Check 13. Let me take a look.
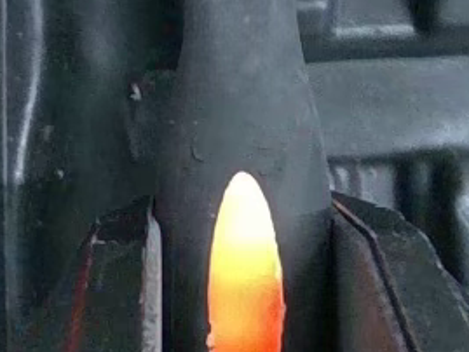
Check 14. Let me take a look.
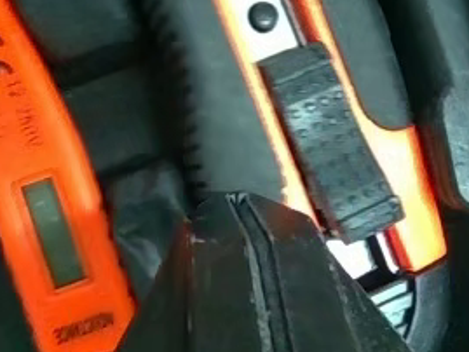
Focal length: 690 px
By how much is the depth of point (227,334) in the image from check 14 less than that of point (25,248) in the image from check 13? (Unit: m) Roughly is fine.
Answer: 0.04 m
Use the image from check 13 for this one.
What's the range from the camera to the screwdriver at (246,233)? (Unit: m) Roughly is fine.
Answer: 0.08 m
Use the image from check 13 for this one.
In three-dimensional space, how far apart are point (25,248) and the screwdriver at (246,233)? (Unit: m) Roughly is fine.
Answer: 0.04 m
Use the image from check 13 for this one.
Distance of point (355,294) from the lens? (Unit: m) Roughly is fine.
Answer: 0.08 m
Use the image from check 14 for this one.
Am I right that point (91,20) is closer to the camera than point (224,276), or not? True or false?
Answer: false
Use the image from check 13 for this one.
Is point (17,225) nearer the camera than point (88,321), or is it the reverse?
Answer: point (88,321)
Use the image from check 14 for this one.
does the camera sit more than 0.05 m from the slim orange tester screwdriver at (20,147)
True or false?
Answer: true
